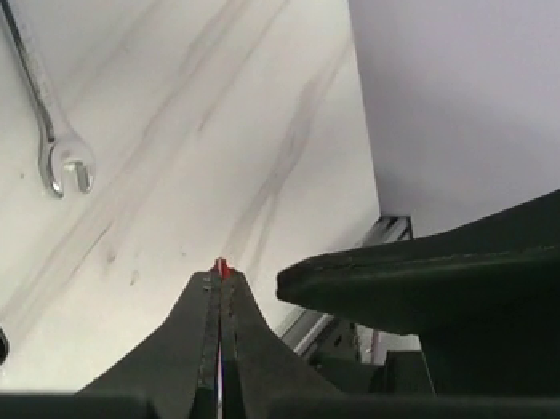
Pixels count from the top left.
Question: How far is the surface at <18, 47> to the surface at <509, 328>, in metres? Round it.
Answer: around 0.25m

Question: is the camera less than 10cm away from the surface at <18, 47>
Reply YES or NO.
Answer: NO

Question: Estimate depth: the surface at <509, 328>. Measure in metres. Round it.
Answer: around 0.20m

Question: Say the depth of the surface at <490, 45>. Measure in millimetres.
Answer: around 629mm

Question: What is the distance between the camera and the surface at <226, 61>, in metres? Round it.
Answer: around 0.45m

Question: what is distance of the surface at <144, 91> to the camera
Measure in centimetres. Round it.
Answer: around 37cm

